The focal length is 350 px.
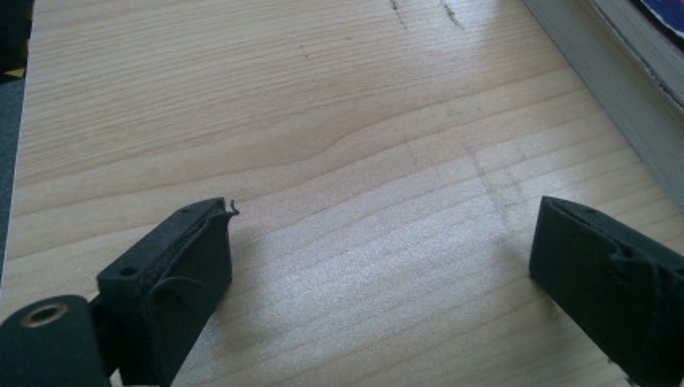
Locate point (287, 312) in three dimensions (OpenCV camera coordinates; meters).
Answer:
(-0.015, 0.033, 0.098)

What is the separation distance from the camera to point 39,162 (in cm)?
12.0

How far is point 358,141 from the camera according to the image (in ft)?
0.396

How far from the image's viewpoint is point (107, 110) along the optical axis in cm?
12.9

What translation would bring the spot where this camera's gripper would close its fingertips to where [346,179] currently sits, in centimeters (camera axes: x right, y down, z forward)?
(-0.8, -1.2, 0.1)

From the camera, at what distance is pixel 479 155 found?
0.118 metres

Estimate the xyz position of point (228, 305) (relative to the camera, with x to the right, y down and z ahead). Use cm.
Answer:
(-3.3, 3.2, 9.9)

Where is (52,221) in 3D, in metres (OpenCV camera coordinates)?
(-0.093, 0.009, 0.111)

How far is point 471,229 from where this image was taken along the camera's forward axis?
0.107 m

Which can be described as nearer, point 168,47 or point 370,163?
point 370,163

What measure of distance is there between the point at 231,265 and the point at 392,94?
0.081 m

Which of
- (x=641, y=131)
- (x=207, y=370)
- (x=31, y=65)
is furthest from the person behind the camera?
(x=31, y=65)

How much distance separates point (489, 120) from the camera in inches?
4.86

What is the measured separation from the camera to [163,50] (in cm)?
14.1

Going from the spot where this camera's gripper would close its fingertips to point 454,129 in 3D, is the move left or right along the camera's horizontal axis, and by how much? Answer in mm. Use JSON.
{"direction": "right", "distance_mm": 29}

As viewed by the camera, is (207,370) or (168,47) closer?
(207,370)

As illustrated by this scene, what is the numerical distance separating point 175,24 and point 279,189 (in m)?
0.092

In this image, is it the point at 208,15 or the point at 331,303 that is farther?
the point at 208,15

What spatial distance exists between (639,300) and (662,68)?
7.8 cm

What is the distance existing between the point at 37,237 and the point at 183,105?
0.205ft

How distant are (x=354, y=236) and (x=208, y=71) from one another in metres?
0.087

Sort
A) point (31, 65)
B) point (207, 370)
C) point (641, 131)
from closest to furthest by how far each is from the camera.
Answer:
point (207, 370) → point (641, 131) → point (31, 65)

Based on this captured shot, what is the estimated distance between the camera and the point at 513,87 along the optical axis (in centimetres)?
12.9

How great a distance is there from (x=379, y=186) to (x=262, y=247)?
0.137ft

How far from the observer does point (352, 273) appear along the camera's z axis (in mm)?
102

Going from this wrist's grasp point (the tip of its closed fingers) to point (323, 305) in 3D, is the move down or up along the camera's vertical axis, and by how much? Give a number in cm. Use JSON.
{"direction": "down", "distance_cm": 2.4}

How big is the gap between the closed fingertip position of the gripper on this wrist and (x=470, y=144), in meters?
0.042
